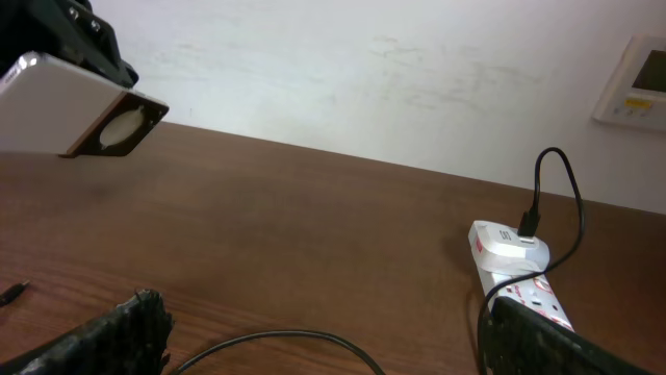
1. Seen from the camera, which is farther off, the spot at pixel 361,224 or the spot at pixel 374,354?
The spot at pixel 361,224.
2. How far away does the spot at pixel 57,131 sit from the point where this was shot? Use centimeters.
About 24.4 cm.
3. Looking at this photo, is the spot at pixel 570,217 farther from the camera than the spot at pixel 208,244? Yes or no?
Yes.
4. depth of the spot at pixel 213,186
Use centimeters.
About 47.3 cm.
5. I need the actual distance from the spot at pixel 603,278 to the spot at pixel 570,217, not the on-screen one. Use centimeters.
About 15.2 cm.
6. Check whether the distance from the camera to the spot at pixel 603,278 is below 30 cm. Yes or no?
No.
